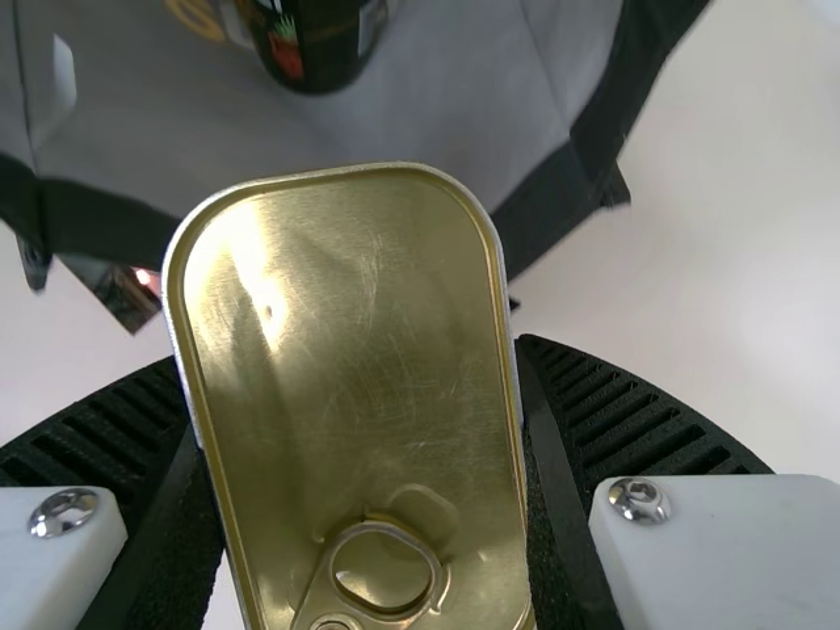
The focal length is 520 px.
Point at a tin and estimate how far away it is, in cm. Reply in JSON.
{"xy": [355, 382], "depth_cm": 8.7}
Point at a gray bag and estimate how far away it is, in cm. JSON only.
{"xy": [460, 112], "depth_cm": 28.4}
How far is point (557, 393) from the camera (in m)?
0.09
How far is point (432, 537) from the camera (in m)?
0.09
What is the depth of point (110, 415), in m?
0.09
